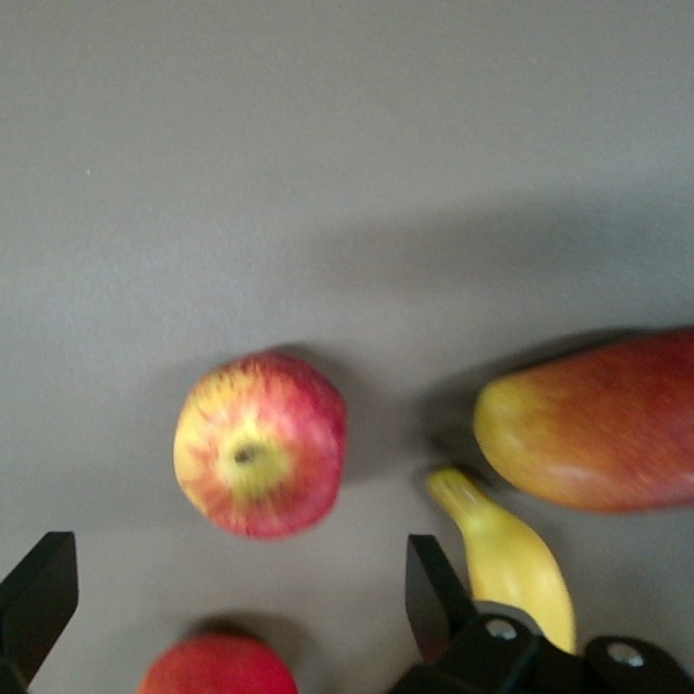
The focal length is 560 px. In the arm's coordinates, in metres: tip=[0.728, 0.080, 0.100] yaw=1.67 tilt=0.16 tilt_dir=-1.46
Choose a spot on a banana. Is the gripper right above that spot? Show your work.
Banana: at (513, 570)
Going straight down, the gripper lands at: (267, 510)
Error right in the picture ~ 0.096 m
Error up in the picture ~ -0.036 m
Picture right, in the arm's axes = (cos(yaw), sin(yaw)) = (cos(1.67), sin(1.67)) = (-0.099, 0.995)
Picture up, in the arm's axes = (-sin(yaw), cos(yaw)) = (-0.995, -0.099)
Move = error right * picture right + error up * picture up = 0.096 * (-0.099, 0.995) + (-0.036) * (-0.995, -0.099) = (0.026, 0.099) m
New position = tip + move = (0.728, 0.080) + (0.026, 0.099) = (0.754, 0.179) m
Distance to move = sqrt(0.026**2 + 0.099**2) = 0.102 m
Lined up (within 0.02 m)? 0.102 >= 0.02, so no
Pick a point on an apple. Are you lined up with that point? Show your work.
Apple: at (260, 433)
Going straight down, the gripper lands at: (267, 510)
Error right in the picture ~ -0.002 m
Error up in the picture ~ 0.029 m
Picture right, in the arm's axes = (cos(yaw), sin(yaw)) = (cos(1.67), sin(1.67)) = (-0.099, 0.995)
Picture up, in the arm's axes = (-sin(yaw), cos(yaw)) = (-0.995, -0.099)
Move = error right * picture right + error up * picture up = -0.002 * (-0.099, 0.995) + 0.029 * (-0.995, -0.099) = (-0.029, -0.005) m
New position = tip + move = (0.728, 0.080) + (-0.029, -0.005) = (0.699, 0.075) m
Distance to move = sqrt((-0.029)**2 + (-0.005)**2) = 0.029 m
Lined up (within 0.02 m)? 0.029 >= 0.02, so no
